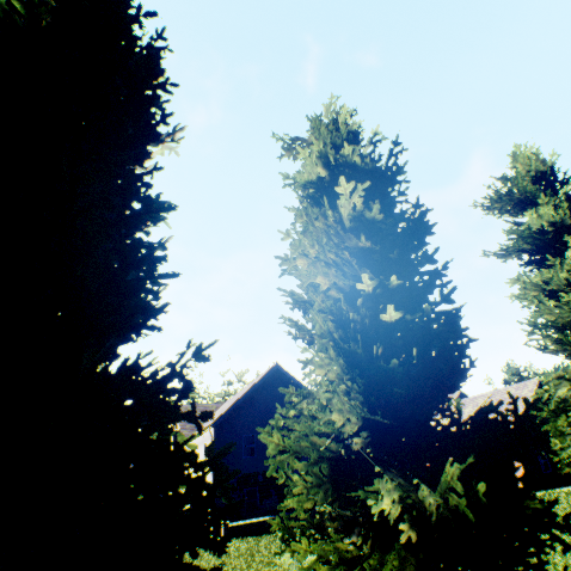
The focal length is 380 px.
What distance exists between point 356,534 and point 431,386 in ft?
9.69

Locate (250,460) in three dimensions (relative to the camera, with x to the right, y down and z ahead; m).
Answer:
(-2.47, 12.65, 28.34)

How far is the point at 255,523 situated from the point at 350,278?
2254 centimetres

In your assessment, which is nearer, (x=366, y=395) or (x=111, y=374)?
(x=111, y=374)

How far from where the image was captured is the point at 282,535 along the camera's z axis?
6536mm

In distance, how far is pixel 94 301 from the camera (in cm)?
415

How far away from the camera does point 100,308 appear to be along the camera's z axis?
421cm

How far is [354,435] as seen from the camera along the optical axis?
24.7 ft

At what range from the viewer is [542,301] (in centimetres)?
1210

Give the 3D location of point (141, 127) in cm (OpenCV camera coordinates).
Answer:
(-221, -246, 601)

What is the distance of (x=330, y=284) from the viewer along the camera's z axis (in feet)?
25.6

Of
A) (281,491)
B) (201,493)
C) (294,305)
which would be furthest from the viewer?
(281,491)

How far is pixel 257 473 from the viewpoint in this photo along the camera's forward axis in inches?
1107

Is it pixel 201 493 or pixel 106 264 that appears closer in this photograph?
pixel 106 264

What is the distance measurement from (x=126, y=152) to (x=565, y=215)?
1422 centimetres

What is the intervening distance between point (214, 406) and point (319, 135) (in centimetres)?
3815

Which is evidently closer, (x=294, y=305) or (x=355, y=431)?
(x=355, y=431)

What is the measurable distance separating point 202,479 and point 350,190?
6173 millimetres

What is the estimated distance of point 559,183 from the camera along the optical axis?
14.1 meters

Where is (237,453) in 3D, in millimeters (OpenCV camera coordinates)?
(-3399, 12062, 28226)

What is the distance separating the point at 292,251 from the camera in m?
9.03

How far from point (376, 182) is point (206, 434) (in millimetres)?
26877

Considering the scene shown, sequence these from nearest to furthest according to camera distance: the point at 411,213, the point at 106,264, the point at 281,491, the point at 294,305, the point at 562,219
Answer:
the point at 106,264, the point at 411,213, the point at 294,305, the point at 562,219, the point at 281,491
